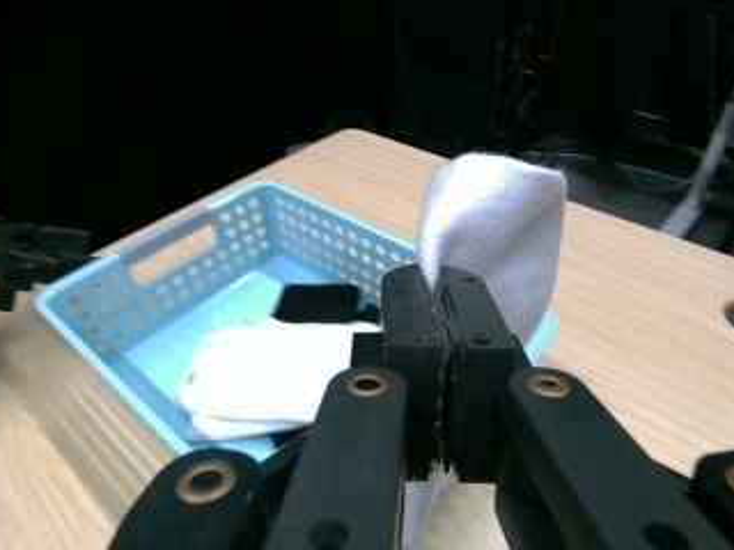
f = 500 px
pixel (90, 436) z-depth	0.356 m
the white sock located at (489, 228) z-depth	0.125 m
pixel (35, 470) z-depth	0.339 m
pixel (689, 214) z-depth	1.488 m
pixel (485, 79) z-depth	1.464 m
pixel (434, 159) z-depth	0.653 m
